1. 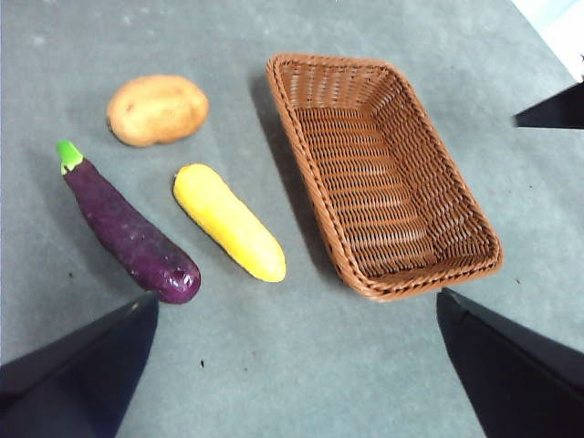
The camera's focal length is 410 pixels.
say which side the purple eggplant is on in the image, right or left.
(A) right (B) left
B
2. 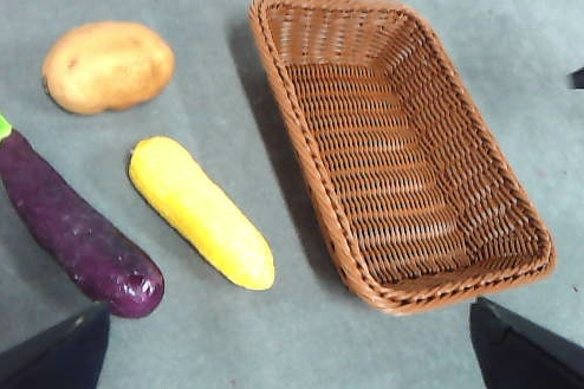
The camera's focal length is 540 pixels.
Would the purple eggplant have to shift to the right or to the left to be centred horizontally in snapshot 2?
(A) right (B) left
A
